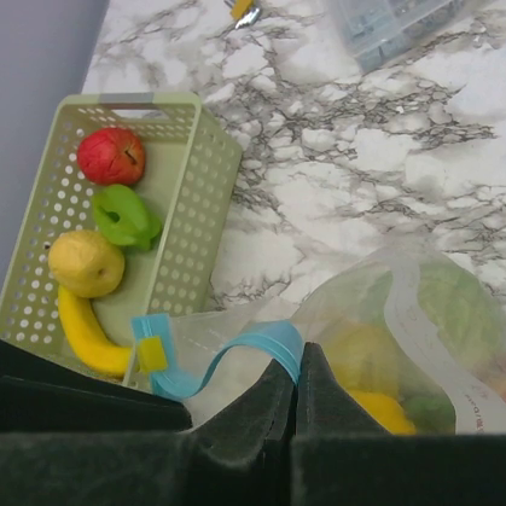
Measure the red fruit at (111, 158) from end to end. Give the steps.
Actual size ≈ 5.9 cm
Opposite edges: (111, 128), (111, 184)
Size in pixels = 184 − 128 = 56 px
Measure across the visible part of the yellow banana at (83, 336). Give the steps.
Actual size ≈ 3.6 cm
Opposite edges: (71, 347), (99, 324)
Size in pixels = √((99 − 71)² + (347 − 324)²) = 36 px
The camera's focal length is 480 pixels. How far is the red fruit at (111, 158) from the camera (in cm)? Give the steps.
Distance from the camera = focal length × actual size / size in pixels = 480 × 5.9 / 56 = 50.6 cm
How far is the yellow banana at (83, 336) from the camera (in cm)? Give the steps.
Distance from the camera = focal length × actual size / size in pixels = 480 × 3.6 / 36 = 48.0 cm
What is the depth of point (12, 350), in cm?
17.1
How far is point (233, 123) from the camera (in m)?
0.511
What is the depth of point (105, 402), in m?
0.177
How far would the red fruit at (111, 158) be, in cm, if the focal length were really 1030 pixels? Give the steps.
Distance from the camera = focal length × actual size / size in pixels = 1030 × 5.9 / 56 = 108.5 cm
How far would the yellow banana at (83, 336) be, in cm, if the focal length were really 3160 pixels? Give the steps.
Distance from the camera = focal length × actual size / size in pixels = 3160 × 3.6 / 36 = 316.0 cm
